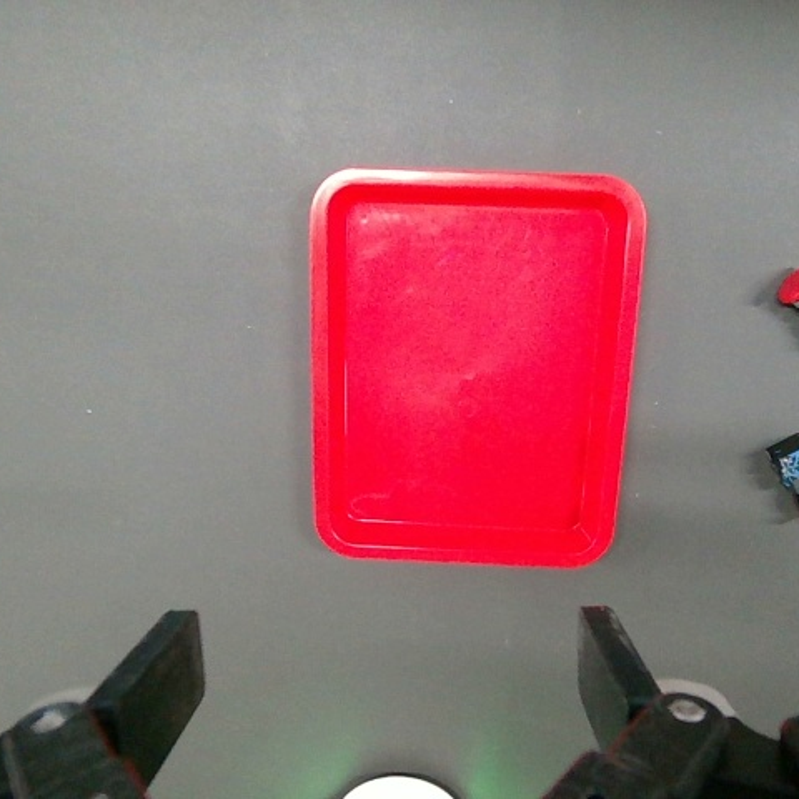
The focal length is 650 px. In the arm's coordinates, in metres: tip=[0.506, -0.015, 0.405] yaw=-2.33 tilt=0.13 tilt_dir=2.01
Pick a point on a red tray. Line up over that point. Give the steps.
Red tray: at (473, 292)
Where the gripper would land: (442, 380)
Offset right in the picture: about 0.027 m
Offset up in the picture: about 0.076 m
Picture right, in the arm's axes = (cos(yaw), sin(yaw)) = (cos(-2.33), sin(-2.33)) = (-0.688, -0.725)
Picture up, in the arm's axes = (-sin(yaw), cos(yaw)) = (0.725, -0.688)
Move = offset right * picture right + offset up * picture up = 0.027 * (-0.688, -0.725) + 0.076 * (0.725, -0.688) = (0.037, -0.072) m
New position = tip + move = (0.506, -0.015) + (0.037, -0.072) = (0.543, -0.087) m
Length of the move = sqrt(0.037^2 + (-0.072)^2) = 0.081 m
Lined up before moving (within 0.02 m)? 0.081 >= 0.02, so no
